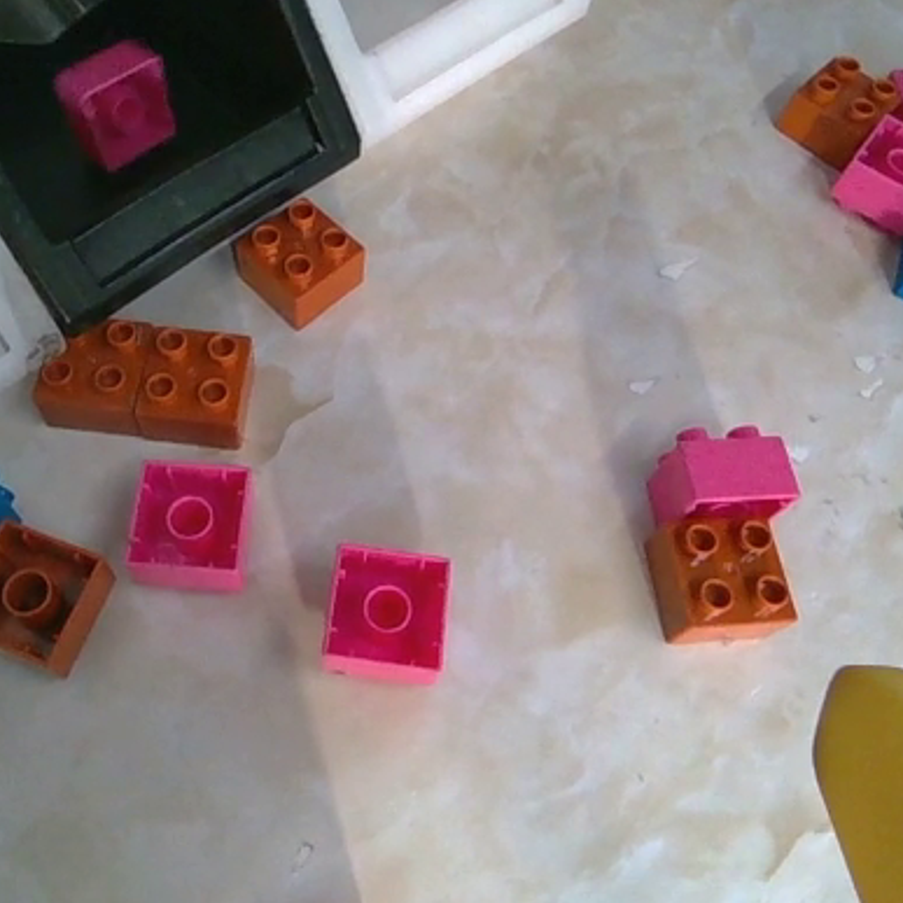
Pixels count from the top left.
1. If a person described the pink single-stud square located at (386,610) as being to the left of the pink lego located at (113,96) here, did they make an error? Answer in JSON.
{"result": "yes"}
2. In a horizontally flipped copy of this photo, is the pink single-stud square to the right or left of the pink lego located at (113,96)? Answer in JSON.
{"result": "left"}
